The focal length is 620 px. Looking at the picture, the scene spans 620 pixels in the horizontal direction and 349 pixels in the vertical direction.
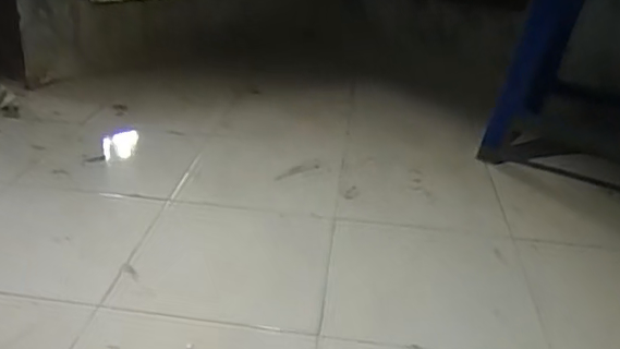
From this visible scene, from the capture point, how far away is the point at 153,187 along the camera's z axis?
1.219 m

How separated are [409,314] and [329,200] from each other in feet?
1.125

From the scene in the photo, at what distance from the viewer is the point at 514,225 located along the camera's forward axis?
1.143 meters

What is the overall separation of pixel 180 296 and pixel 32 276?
23.8 cm

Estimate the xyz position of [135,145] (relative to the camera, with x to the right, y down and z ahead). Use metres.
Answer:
(-0.414, -0.068, 1.446)

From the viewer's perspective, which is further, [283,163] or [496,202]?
[283,163]

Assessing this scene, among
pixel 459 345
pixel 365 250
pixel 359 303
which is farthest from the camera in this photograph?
pixel 365 250

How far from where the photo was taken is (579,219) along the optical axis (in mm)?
1168

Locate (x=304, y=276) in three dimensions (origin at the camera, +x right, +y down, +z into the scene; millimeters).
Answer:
(-10, 173, 1054)

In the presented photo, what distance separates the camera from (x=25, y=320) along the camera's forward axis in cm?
83.2

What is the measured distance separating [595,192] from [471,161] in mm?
258

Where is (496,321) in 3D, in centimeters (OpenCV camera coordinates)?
(26.3, 20.7, 89.1)

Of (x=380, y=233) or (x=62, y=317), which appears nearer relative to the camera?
(x=62, y=317)

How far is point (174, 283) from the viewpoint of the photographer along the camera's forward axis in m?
0.938

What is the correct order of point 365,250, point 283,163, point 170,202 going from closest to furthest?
point 365,250
point 170,202
point 283,163

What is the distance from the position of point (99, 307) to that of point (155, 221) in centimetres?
24.1

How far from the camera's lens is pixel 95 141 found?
1452 millimetres

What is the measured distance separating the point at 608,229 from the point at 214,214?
2.355 ft

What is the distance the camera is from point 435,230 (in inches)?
43.20

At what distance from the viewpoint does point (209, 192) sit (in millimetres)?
1215

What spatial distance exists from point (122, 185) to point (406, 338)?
0.668m

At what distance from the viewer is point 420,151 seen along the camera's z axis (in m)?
1.446
